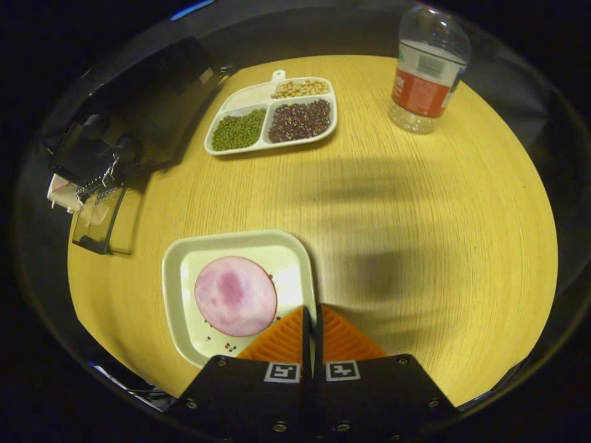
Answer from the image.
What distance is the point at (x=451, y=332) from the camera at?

9.4 cm

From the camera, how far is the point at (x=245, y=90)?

21.4 cm

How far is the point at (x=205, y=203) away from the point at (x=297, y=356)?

17.0 cm

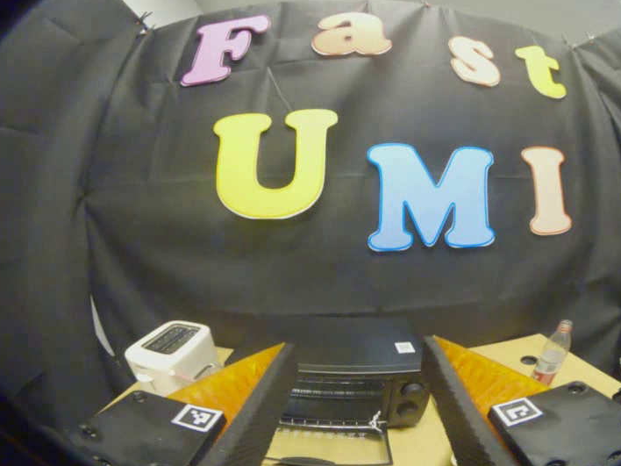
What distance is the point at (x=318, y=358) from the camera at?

44.4 cm

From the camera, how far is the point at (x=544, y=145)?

60.3 cm

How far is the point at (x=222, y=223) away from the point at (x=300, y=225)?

21.5 cm

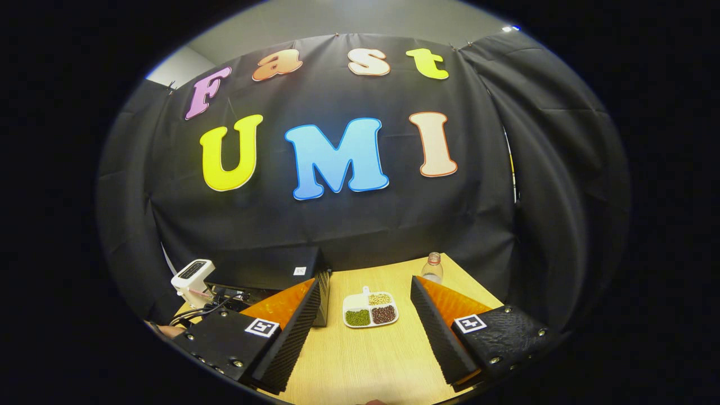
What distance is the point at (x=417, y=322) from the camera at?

35.9 cm

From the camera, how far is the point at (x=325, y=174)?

55.6 cm

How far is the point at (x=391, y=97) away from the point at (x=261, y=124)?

45.7 cm

